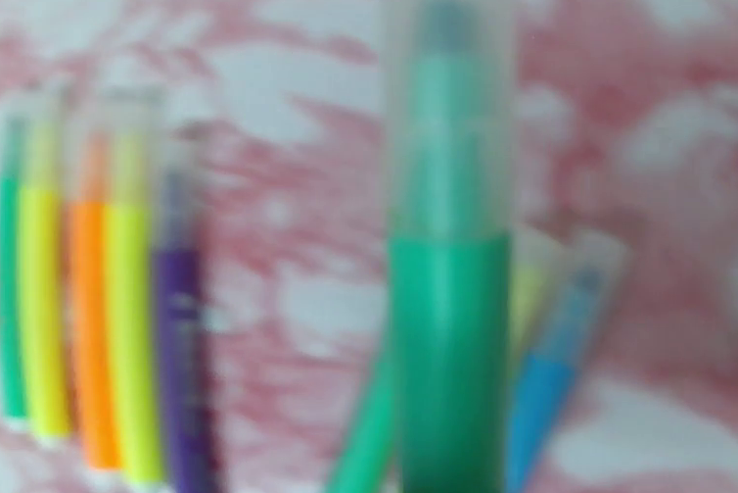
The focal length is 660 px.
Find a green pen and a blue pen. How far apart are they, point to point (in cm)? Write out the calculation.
Green pen: pixel (468, 188), depth ≈ 7.1 cm
Blue pen: pixel (598, 258), depth ≈ 17.9 cm
Difference in the image plane ≈ 4.0 cm
Depth difference = 17.9 - 7.1 = 10.8 cm
Distance = √(difference in the image plane² + depth difference²) = √(4.0² + 10.8²) = 11.5 cm
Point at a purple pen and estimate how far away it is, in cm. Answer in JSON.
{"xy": [176, 261], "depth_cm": 18.9}
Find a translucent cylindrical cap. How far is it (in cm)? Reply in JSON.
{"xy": [424, 90], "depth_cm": 7.0}
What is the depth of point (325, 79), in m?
0.199
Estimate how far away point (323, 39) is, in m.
0.200
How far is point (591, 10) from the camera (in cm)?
18.7
